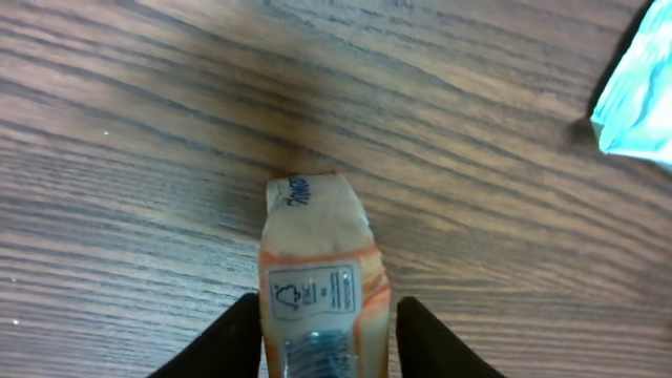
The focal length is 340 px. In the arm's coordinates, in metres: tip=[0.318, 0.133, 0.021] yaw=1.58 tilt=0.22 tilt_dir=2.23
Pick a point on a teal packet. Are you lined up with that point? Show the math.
Teal packet: at (631, 119)
Going straight down, the gripper lands at: (332, 312)
Error right in the picture: about 0.099 m
Error up in the picture: about 0.051 m
Picture right, in the arm's axes = (cos(yaw), sin(yaw)) = (cos(1.58), sin(1.58)) = (-0.009, 1.000)
Picture up, in the arm's axes = (-sin(yaw), cos(yaw)) = (-1.000, -0.009)
Move = error right * picture right + error up * picture up = 0.099 * (-0.009, 1.000) + 0.051 * (-1.000, -0.009) = (-0.052, 0.099) m
Goal = tip + move = (0.318, 0.133) + (-0.052, 0.099) = (0.266, 0.232) m
Length of the move = sqrt((-0.052)^2 + 0.099^2) = 0.112 m
Lined up (within 0.02 m)? 0.112 >= 0.02, so no
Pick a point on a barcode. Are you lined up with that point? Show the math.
Barcode: at (320, 358)
Going straight down, the gripper lands at: (332, 312)
Error right in the picture: about -0.007 m
Error up in the picture: about 0.006 m (measured in the arm's xy plane; from this camera angle, the point appears below the landing spot)
Picture right, in the arm's axes = (cos(yaw), sin(yaw)) = (cos(1.58), sin(1.58)) = (-0.009, 1.000)
Picture up, in the arm's axes = (-sin(yaw), cos(yaw)) = (-1.000, -0.009)
Move = error right * picture right + error up * picture up = -0.007 * (-0.009, 1.000) + 0.006 * (-1.000, -0.009) = (-0.006, -0.007) m
Goal = tip + move = (0.318, 0.133) + (-0.006, -0.007) = (0.312, 0.126) m
Length of the move = sqrt((-0.006)^2 + (-0.007)^2) = 0.009 m
Lined up (within 0.02 m)? 0.009 < 0.02, so yes
